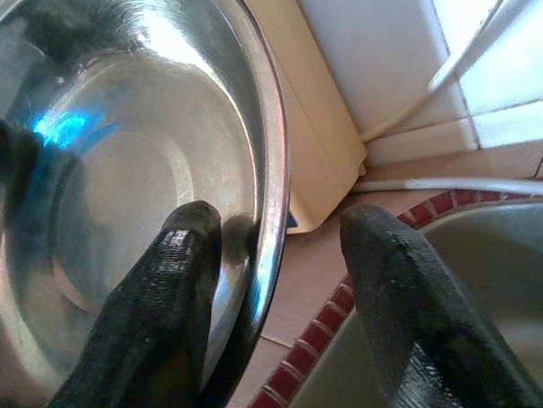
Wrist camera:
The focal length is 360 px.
The distance from the camera to the bowl at [114, 168] comes out to fifteen centimetres.
A straight line from the bowl at [114, 168] to the spot at pixel [504, 21] would be thirty-two centimetres long.
In camera coordinates, the spot at pixel [504, 21] has a depth of twenty-nine centimetres.
In this image, the depth of the spot at pixel [70, 319] is roughly fifteen centimetres.
From the viewpoint of this photo, the spot at pixel [190, 112] is thirteen centimetres away.
Measured from the camera, the spot at pixel [202, 401] is seven centimetres away.
